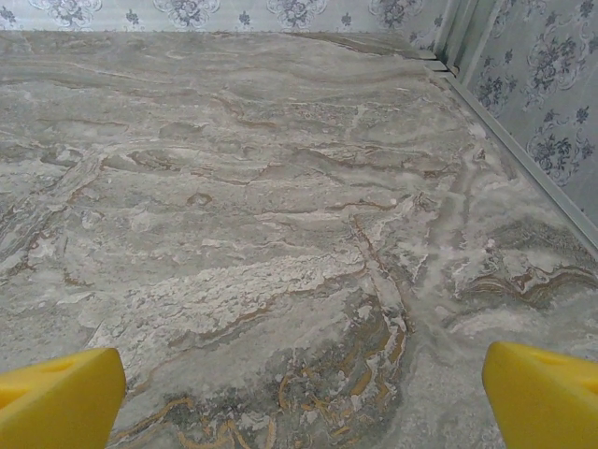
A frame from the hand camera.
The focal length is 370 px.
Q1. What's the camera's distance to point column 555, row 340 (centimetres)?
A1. Close to 18.1 cm.

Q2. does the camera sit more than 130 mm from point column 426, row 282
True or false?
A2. True.

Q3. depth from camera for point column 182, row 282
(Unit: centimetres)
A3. Around 18.8 cm.

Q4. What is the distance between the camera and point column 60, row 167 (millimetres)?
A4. About 239 mm from the camera.

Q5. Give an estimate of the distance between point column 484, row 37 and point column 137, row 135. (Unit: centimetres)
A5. Somewhere around 39.3 cm.

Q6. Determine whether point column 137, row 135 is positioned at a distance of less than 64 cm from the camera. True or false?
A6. True.

